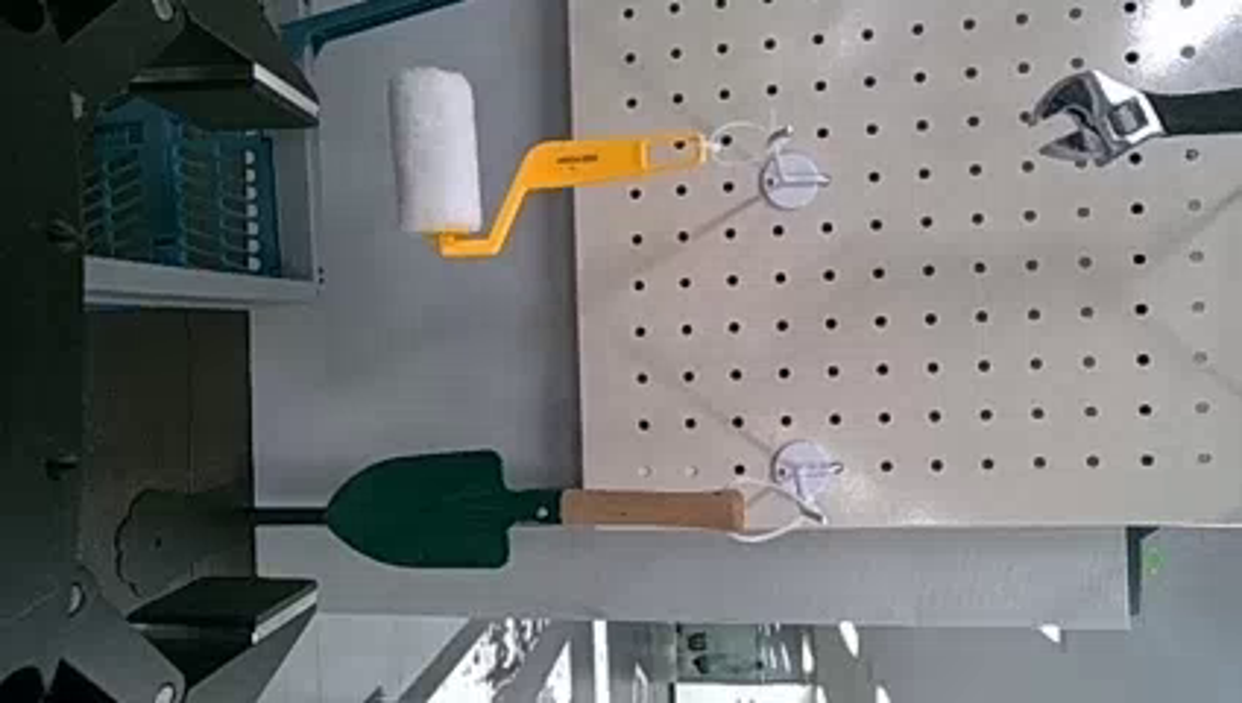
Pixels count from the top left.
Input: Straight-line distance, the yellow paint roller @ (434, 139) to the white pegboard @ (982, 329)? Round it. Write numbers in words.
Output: thirteen inches
